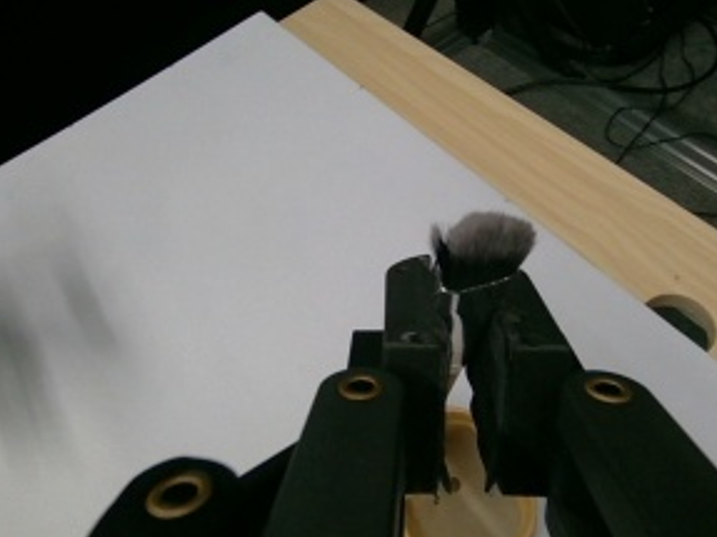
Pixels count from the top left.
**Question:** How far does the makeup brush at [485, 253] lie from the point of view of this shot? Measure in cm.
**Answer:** 9.0 centimeters

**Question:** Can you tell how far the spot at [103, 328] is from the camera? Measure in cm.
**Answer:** 44.6 centimeters

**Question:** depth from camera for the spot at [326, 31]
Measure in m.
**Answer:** 0.623 meters

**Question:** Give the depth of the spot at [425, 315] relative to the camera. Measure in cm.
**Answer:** 8.4 centimeters

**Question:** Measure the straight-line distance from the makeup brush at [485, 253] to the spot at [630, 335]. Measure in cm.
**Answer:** 29.8 centimeters

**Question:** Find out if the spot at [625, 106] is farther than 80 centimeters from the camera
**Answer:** yes

